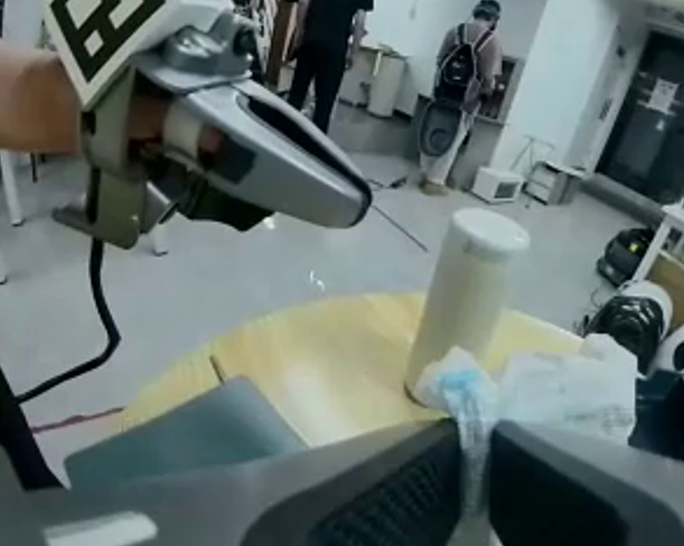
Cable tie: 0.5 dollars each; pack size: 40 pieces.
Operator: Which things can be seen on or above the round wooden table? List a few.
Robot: White bottle-like cylinder, crumpled white wrapping, gripper jaws
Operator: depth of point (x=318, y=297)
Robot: About 5.3 ft.
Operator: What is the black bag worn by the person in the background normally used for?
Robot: Carrying belongings on the back
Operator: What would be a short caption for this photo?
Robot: Gripper's view of a round table in a workroom
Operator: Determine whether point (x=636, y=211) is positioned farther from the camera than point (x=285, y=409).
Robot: yes
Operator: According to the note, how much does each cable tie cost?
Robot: 0.5 dollars
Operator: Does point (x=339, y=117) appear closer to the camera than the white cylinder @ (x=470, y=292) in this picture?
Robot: no
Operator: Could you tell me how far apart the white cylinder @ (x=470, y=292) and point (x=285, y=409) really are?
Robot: ~0.6 ft
